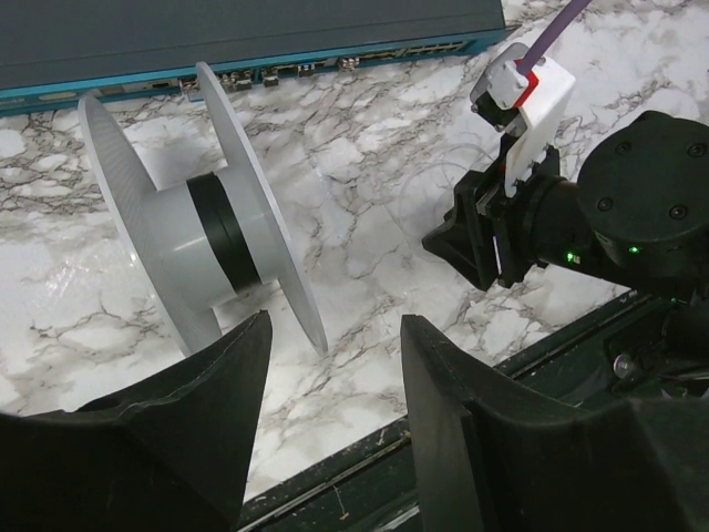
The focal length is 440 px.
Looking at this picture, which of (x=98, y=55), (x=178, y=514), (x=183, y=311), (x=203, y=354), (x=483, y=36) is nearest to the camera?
(x=178, y=514)

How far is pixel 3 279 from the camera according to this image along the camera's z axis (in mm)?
337

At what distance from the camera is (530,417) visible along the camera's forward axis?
0.065 meters

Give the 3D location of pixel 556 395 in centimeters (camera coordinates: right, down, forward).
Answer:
(22.4, 13.9, 48.4)

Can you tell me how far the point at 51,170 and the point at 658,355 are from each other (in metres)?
0.653

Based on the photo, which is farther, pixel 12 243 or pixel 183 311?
pixel 12 243

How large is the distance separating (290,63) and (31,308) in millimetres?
289

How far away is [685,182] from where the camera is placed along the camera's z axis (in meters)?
0.175

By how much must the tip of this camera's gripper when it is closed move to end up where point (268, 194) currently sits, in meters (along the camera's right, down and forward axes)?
(-0.034, -0.053, 0.047)

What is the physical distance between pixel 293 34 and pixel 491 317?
32.6 cm

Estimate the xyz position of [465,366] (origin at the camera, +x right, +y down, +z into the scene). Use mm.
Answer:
(24, 21, 97)

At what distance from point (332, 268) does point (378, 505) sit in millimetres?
243

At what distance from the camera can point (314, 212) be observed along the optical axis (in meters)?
0.401

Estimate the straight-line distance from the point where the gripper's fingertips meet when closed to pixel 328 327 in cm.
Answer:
26.4

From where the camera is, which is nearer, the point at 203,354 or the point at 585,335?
the point at 203,354

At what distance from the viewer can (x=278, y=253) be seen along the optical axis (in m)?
0.259

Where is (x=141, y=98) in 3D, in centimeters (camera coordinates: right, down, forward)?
(-18.0, -14.4, 35.7)

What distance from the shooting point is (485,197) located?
0.915ft

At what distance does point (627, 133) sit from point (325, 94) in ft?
0.899

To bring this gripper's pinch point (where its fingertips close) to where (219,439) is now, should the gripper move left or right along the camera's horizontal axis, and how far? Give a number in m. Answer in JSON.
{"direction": "left", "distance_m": 0.025}

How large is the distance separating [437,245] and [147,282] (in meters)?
0.251

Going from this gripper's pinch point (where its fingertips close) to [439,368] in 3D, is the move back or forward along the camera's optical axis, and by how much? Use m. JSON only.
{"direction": "back", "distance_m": 0.051}

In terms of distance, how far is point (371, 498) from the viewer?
0.431 m

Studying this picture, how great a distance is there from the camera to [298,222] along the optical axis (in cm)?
39.8

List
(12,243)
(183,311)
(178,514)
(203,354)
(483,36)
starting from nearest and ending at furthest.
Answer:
1. (178,514)
2. (203,354)
3. (183,311)
4. (12,243)
5. (483,36)

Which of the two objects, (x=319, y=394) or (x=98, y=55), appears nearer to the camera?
(x=98, y=55)

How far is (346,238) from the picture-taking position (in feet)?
1.347
